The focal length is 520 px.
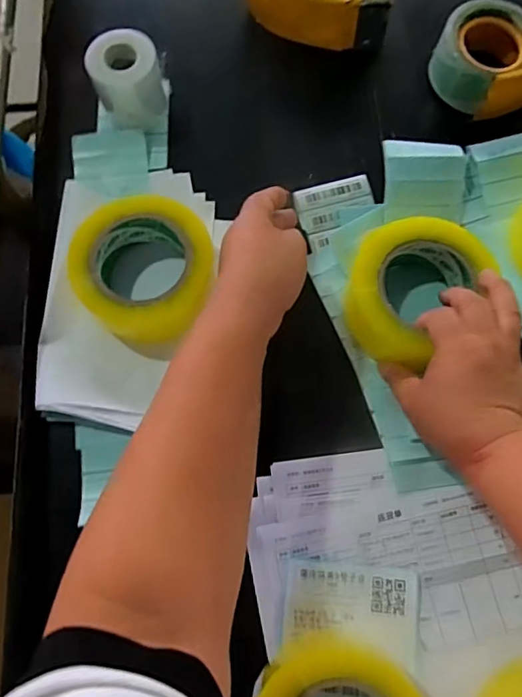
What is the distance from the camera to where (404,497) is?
44.3cm

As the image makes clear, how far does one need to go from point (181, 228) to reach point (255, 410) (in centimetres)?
19.9

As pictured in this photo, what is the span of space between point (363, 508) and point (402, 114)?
0.409m

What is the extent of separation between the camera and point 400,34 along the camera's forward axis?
58.4cm

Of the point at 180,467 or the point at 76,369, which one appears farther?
the point at 76,369

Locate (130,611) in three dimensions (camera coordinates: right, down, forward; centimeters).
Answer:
(-6.7, 13.4, 26.6)

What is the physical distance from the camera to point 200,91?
0.577 m

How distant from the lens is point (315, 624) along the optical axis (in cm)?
41.7

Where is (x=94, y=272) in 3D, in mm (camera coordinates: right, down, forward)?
(-146, -66, 458)

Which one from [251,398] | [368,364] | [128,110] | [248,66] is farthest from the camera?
[248,66]

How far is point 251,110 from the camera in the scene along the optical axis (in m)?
0.574

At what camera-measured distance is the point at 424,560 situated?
16.91 inches

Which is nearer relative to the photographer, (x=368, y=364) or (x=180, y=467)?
(x=180, y=467)

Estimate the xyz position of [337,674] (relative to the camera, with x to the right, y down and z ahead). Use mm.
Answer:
(55, 235, 375)

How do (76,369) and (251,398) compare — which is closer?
(251,398)

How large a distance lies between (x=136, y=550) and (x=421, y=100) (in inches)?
20.88

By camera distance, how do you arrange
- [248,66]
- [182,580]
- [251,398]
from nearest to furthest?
[182,580] → [251,398] → [248,66]

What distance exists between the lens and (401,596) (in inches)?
16.57

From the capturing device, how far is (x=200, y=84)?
0.579m

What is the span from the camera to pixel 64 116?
575mm

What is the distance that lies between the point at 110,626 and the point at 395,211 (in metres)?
0.425

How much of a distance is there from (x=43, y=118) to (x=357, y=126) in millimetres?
341

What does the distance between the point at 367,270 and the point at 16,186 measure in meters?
0.366
